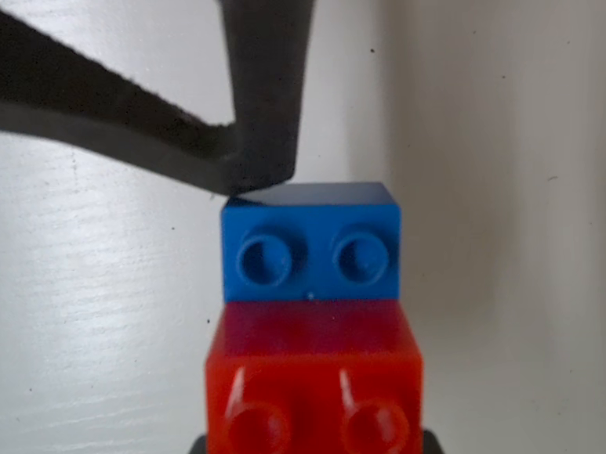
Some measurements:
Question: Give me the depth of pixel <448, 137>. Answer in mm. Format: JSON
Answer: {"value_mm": 184}

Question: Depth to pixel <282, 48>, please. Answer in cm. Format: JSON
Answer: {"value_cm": 6.2}

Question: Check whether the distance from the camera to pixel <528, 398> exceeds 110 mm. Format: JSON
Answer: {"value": true}

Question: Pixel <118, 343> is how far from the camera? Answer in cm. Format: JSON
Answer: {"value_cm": 20.1}

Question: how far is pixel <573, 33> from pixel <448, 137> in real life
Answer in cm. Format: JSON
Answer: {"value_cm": 5.3}

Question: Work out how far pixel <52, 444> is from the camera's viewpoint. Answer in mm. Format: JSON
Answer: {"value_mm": 211}

